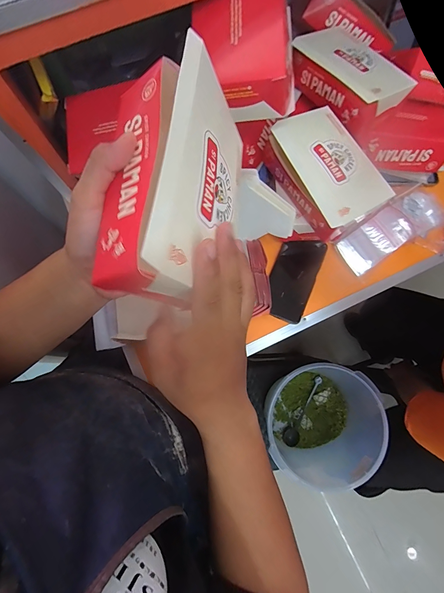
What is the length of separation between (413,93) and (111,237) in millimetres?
579

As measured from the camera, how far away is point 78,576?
169 mm

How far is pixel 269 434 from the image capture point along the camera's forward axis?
0.631 meters

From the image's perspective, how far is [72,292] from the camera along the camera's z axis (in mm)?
274

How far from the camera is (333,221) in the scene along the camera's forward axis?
42.2 centimetres

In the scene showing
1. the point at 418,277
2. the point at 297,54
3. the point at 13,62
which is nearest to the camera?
the point at 13,62

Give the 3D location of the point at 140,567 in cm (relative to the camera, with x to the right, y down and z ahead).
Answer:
(-5.8, 19.0, 21.1)

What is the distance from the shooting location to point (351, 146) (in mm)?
453

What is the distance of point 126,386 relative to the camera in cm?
37.5

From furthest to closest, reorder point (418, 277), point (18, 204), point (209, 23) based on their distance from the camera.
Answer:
point (418, 277) > point (18, 204) > point (209, 23)

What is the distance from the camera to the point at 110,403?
326 mm

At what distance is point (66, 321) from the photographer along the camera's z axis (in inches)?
11.51

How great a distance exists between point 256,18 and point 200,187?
316mm

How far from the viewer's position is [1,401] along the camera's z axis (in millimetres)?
264

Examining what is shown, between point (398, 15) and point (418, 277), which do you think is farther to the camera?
point (418, 277)

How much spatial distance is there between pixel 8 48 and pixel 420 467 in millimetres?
1171

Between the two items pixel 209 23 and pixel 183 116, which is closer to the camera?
pixel 183 116

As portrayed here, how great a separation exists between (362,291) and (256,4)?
0.442m

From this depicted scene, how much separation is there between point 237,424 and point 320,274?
352 millimetres

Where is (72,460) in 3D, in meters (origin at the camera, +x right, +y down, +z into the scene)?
(-0.117, 0.129, 0.236)

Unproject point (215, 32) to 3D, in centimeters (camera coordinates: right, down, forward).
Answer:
(-0.8, -32.9, 37.4)

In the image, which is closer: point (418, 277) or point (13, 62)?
point (13, 62)

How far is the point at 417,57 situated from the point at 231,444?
61.9 cm
